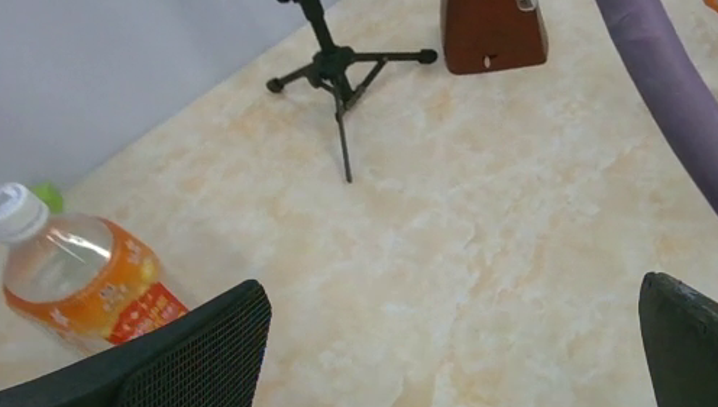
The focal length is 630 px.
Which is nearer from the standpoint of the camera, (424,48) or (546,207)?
(546,207)

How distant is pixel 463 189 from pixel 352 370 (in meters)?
0.191

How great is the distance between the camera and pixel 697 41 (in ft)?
1.977

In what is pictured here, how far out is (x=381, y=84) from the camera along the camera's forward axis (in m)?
0.693

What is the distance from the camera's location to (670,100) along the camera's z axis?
0.067m

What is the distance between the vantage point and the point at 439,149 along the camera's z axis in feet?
1.993

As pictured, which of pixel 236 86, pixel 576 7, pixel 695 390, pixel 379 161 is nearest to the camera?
pixel 695 390

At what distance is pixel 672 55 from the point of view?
0.069 metres

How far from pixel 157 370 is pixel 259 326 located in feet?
0.130

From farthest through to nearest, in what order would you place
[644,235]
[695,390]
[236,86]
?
[236,86], [644,235], [695,390]

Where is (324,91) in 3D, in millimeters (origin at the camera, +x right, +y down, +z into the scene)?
(-35, -124, 709)

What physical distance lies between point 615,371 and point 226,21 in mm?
567

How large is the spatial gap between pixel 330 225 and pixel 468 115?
0.586 feet

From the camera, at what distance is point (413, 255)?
538 mm

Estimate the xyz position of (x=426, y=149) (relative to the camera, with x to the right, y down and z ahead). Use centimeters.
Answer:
(6.7, -5.2, 61.2)

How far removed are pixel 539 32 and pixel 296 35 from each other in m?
0.317

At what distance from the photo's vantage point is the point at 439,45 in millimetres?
710

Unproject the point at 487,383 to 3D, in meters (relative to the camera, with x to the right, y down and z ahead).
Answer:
(0.094, 0.131, 0.447)

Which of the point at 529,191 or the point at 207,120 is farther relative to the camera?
the point at 207,120

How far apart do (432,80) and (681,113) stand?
2.035ft

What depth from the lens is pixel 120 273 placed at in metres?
0.419

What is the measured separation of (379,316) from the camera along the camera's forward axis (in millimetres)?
510

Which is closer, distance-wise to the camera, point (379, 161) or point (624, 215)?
point (624, 215)
